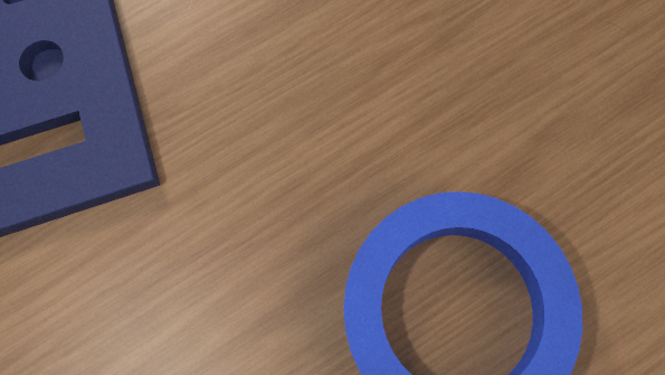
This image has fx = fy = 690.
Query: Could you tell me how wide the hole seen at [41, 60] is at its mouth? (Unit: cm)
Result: 2.4
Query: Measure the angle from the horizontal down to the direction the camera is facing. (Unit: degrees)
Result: 77
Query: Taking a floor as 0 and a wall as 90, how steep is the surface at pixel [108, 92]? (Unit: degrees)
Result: 0
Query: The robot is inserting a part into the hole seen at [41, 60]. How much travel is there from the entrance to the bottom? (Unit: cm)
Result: 1.1
